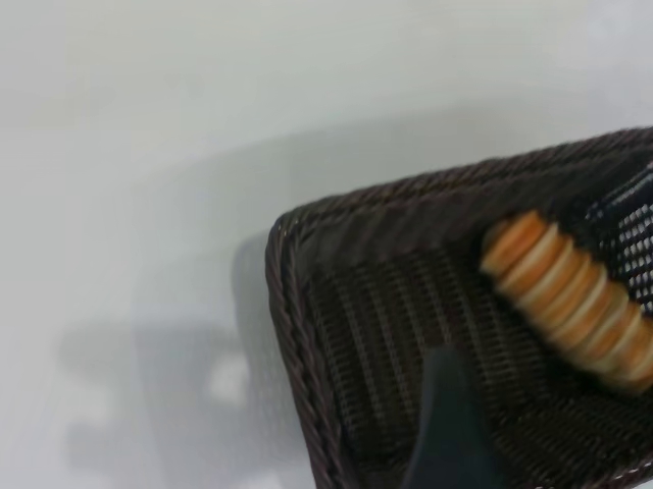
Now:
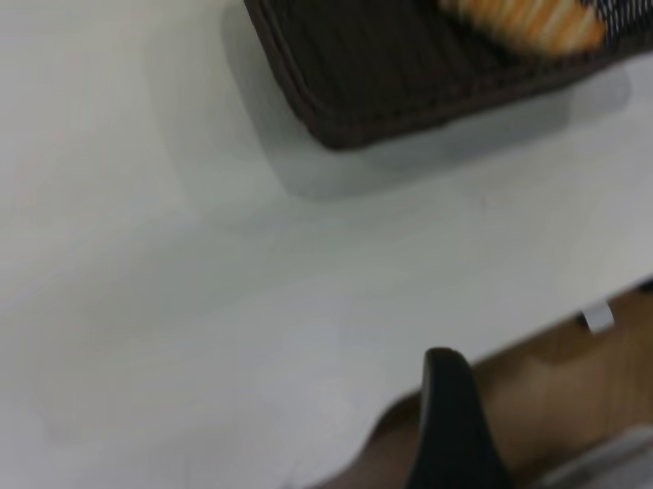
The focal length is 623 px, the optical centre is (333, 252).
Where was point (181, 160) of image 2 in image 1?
[171, 475]
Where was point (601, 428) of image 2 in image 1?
out of view
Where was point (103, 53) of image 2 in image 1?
[84, 315]
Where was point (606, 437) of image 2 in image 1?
out of view
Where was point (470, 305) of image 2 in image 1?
out of view
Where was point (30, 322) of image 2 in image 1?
out of view
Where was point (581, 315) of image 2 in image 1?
out of view
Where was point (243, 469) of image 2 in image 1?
out of view
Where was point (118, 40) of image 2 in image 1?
[104, 296]
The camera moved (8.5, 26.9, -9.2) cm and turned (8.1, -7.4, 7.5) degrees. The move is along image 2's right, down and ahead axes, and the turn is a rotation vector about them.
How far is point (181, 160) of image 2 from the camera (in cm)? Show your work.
Same point in image 1: (171, 475)
Lens distortion: small
With the camera's turn undone = (171, 475) rotated by (-8.1, 7.4, -7.5) degrees = (284, 589)
Shift in y = 589 − 160 = 429 px
Pixels from centre = 589 − 252 = 337 px
Depth = (focal length × move down − pixels from centre × move ahead) ÷ shift = (623 × 26.9 − 337 × (-9.2)) ÷ 429 = (16758.7 − (-3100.4)) ÷ 429 = 19859.1 ÷ 429 = 46.3 cm
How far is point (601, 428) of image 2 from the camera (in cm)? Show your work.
Same point in image 1: out of view, so can't triangulate
Depth by eye ≈ 43.0 cm
